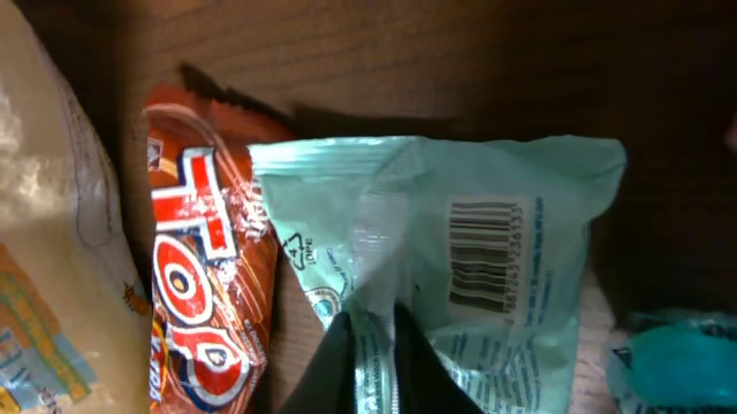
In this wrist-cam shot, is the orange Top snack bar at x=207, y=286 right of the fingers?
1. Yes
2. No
2.
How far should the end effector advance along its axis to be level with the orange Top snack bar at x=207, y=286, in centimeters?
2.1 cm
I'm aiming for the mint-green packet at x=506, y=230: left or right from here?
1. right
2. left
1.
